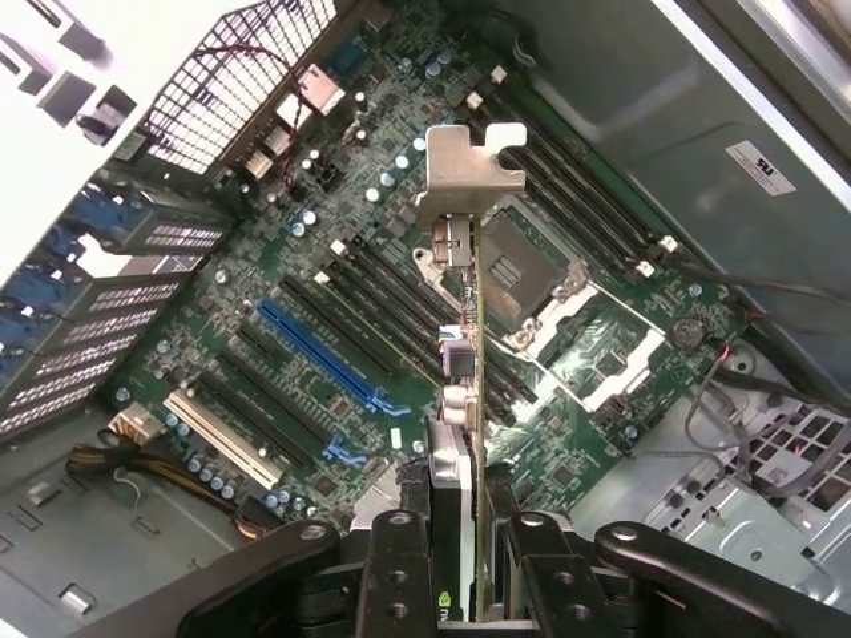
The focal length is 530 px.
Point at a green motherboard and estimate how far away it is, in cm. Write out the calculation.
Position in the image: (329, 251)
Edges: (277, 509), (579, 138)
Apparent span = √((579 − 277)² + (509 − 138)²) = 478 px
Physical span ≈ 30.4 cm
Depth = focal length × physical span / apparent span = 530 × 30.4 / 478 = 33.7 cm
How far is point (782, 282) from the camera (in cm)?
25.9
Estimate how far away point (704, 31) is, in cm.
17.3
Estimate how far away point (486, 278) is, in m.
0.327
